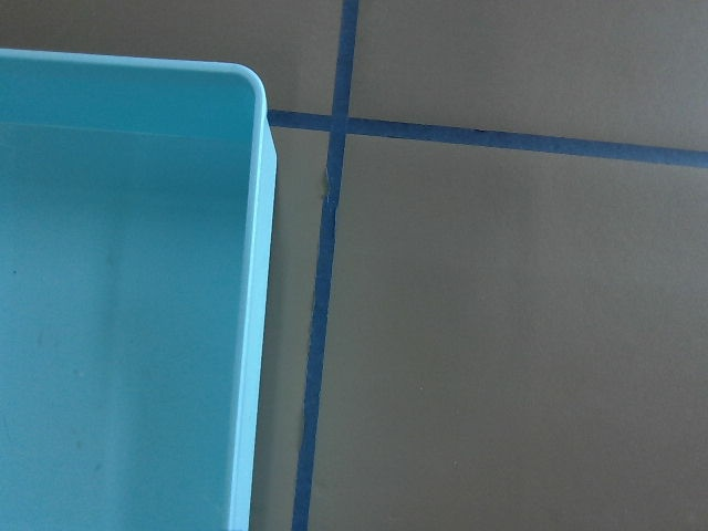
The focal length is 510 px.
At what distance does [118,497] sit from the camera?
1.048 ft

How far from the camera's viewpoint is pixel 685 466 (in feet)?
1.068

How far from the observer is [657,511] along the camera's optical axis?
0.325 m

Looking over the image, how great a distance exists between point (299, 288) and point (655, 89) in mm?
260

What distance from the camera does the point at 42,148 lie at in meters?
0.319

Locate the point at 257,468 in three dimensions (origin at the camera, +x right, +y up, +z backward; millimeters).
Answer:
(-62, -129, -323)

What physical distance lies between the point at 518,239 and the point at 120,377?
0.265 meters

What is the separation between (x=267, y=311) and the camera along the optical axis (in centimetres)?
32.2

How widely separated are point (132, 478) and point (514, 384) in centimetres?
24.8

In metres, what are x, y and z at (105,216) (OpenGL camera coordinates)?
(-0.156, 0.030, -0.319)

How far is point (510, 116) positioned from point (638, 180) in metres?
0.091

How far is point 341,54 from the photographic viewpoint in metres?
0.323

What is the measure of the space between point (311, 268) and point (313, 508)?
152 mm

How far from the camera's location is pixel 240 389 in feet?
0.728

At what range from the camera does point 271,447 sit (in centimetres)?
32.3

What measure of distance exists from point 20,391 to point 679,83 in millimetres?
460

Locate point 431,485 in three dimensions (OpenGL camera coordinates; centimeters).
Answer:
(4.8, -14.0, -32.4)

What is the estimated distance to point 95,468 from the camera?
12.58 inches
